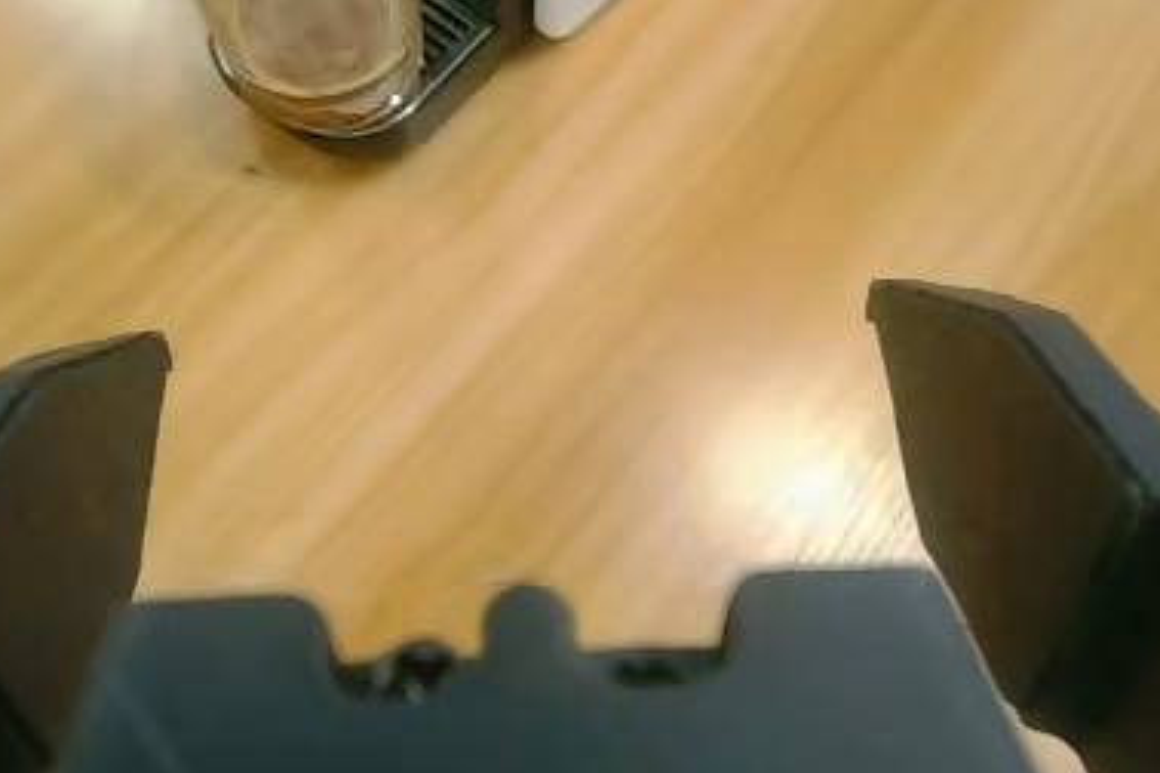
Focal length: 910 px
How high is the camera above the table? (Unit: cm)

The camera is at 28.4 centimeters.

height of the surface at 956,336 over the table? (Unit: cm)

It's 19.3 centimeters up.

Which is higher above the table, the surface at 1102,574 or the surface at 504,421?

It's the surface at 1102,574.

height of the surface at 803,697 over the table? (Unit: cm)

It's 23.0 centimeters up.

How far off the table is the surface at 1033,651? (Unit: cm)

Its height is 19.8 centimeters.

